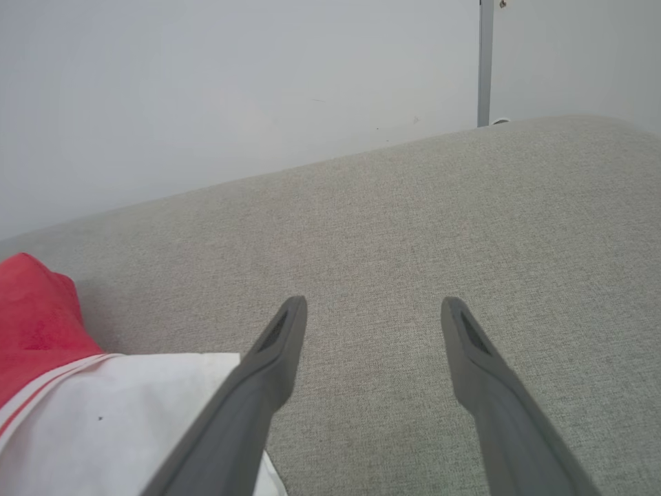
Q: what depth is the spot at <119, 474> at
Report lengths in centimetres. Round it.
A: 15cm.
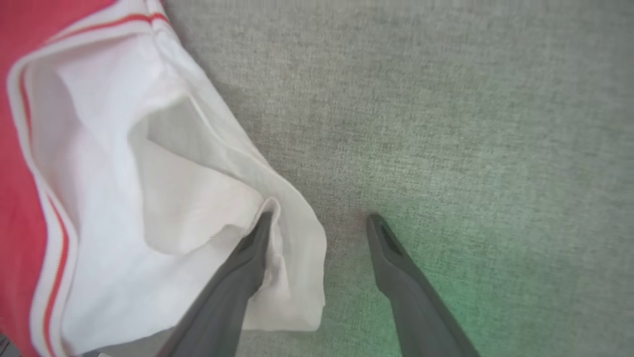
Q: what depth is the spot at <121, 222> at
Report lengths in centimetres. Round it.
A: 9cm.
